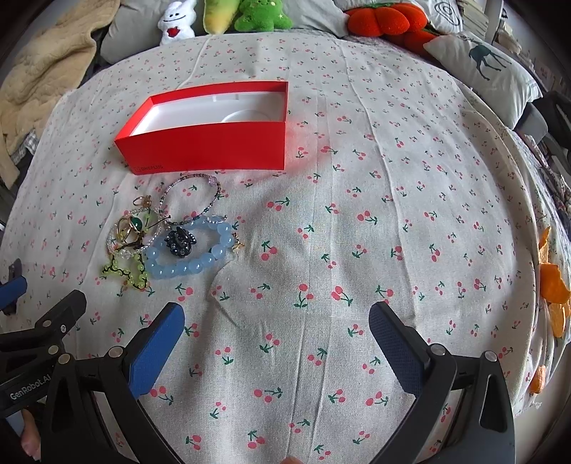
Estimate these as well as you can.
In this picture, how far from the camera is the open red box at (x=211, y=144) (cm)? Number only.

18.0

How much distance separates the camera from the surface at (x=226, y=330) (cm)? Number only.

13.7

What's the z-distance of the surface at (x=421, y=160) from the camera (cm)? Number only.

22.0

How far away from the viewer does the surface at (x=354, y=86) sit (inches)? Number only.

11.8

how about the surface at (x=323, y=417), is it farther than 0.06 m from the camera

Yes.

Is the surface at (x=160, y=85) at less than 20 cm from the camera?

No.

